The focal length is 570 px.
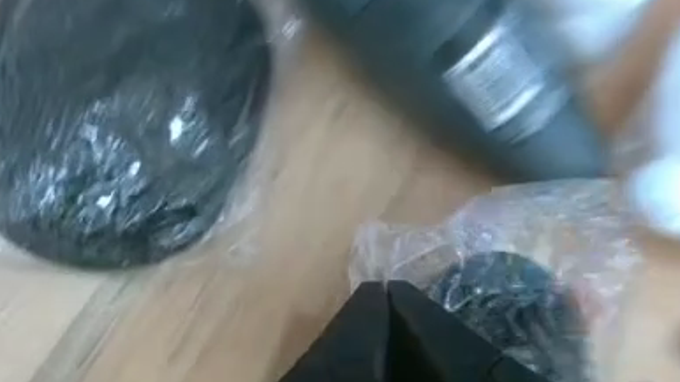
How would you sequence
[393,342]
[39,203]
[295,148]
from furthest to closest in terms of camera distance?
[295,148], [39,203], [393,342]

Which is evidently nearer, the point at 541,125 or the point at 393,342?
the point at 393,342

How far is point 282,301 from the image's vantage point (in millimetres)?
155

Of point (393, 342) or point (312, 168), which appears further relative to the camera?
point (312, 168)

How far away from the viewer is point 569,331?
0.152 m

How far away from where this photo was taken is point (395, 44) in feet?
0.471

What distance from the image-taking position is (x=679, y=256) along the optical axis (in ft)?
0.609

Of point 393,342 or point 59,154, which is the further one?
point 59,154

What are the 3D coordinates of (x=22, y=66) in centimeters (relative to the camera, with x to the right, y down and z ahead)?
(-7.9, -3.1, 14.3)

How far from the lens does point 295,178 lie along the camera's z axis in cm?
16.3

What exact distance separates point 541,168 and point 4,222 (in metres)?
0.141

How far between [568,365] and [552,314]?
1.5cm

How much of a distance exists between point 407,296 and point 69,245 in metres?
0.088

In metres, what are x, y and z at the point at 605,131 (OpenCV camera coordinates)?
(0.086, -0.019, 0.185)

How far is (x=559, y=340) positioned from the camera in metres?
0.150

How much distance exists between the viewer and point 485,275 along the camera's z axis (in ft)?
0.485

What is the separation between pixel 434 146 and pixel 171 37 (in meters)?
0.081

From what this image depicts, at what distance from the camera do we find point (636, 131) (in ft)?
0.571

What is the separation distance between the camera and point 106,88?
0.144 m

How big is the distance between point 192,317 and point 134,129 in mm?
51

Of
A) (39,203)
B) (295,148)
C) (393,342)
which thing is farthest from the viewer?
(295,148)

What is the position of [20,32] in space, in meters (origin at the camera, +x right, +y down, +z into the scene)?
(-0.081, -0.040, 0.145)
